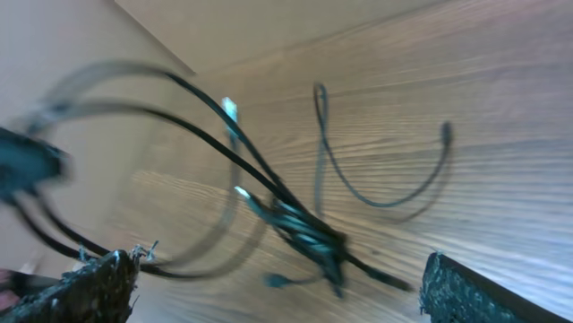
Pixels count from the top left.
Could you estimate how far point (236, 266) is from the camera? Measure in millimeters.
465
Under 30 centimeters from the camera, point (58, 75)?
No.
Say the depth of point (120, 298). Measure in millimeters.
83
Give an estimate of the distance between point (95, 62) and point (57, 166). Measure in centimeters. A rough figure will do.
90
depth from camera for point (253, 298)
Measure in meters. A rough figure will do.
0.41
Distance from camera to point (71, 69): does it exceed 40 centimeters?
Yes.
